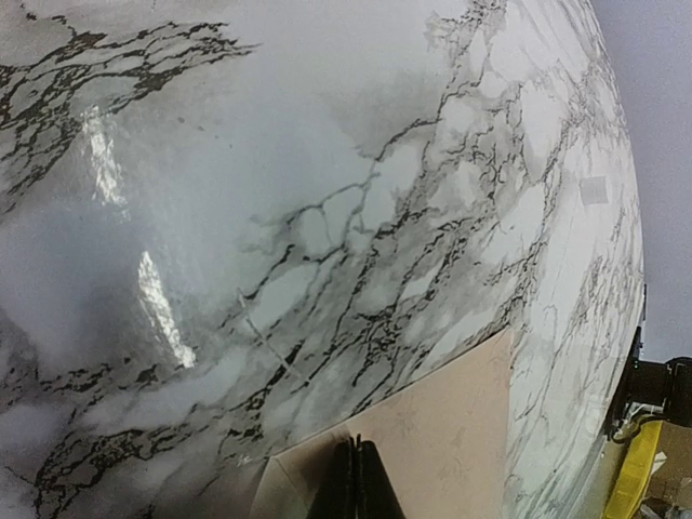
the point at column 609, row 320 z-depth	29.4 cm
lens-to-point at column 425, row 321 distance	11.5 cm
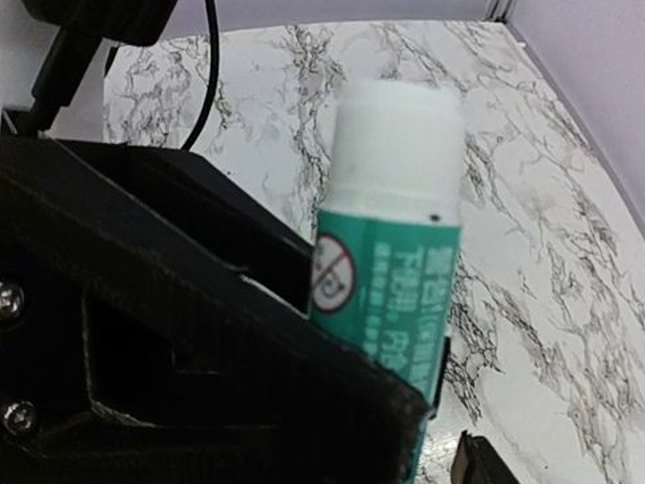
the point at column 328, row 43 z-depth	58.6 cm
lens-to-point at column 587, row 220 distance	48.8 cm
